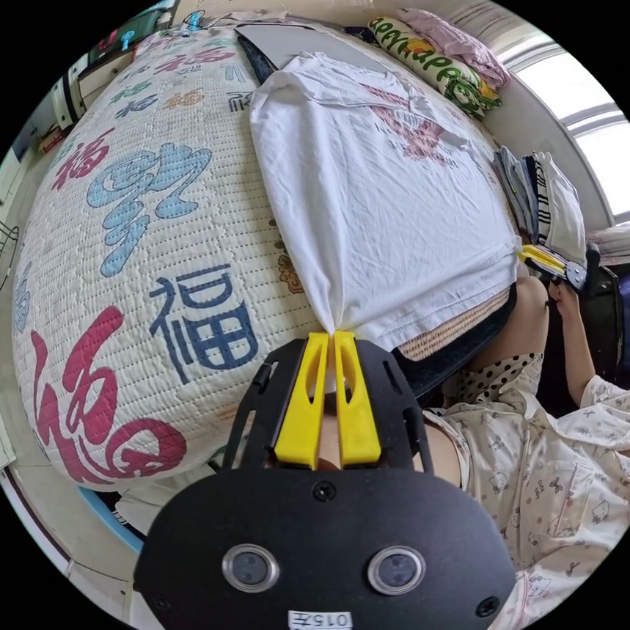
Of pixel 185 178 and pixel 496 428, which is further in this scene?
pixel 496 428

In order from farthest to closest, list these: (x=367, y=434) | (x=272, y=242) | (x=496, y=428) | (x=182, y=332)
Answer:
(x=496, y=428)
(x=272, y=242)
(x=182, y=332)
(x=367, y=434)

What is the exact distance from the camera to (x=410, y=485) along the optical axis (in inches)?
1.62

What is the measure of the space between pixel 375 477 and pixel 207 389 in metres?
0.173

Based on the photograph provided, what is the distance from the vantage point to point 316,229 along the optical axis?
0.225 metres

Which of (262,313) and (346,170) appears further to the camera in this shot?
(346,170)

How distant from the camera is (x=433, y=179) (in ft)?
1.039

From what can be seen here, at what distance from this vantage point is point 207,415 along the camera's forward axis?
6.76 inches

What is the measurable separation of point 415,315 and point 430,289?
49 mm

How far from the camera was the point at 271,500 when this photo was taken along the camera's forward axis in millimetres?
41

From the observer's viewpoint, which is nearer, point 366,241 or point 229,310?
point 229,310

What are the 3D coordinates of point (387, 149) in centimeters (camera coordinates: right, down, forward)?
(12.3, -30.2, 29.0)

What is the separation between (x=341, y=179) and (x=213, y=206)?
16.8 cm

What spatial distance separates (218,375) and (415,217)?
1.106 ft

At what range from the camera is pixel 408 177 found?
0.292 meters

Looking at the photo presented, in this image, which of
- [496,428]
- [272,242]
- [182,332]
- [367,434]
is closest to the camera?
[367,434]

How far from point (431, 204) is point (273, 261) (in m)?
0.293

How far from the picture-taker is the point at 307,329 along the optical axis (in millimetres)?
210

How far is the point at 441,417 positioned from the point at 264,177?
0.641 m

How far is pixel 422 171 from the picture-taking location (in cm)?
30.8

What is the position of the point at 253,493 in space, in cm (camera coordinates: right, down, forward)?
(-1.8, 4.9, 4.2)

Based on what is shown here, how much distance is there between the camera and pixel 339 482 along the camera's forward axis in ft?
0.147

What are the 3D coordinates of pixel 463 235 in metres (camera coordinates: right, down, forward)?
(0.280, -0.158, 0.317)
